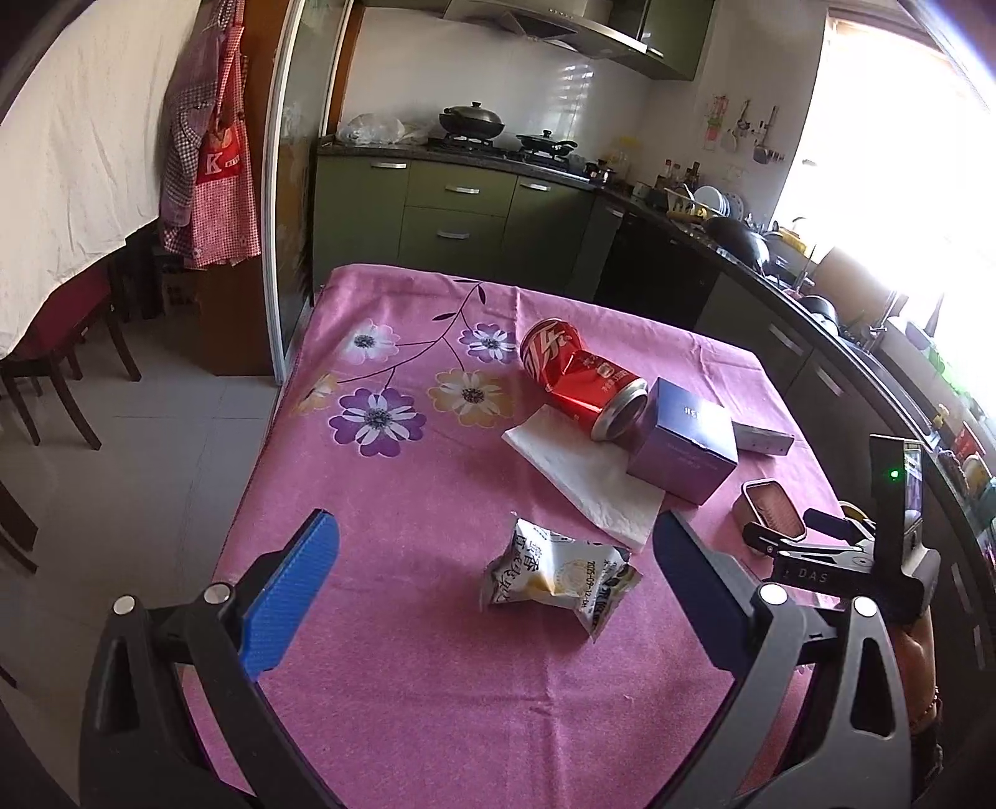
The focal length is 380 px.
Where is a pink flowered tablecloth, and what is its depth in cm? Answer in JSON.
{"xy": [399, 623], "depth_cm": 17.4}
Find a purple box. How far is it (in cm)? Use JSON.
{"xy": [682, 448], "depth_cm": 25.8}
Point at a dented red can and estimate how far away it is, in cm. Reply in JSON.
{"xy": [582, 383], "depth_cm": 29.1}
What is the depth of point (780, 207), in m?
1.12
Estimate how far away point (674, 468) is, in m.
0.27
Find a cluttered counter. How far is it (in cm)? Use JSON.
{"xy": [810, 299], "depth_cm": 84.2}
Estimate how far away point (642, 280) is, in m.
1.32
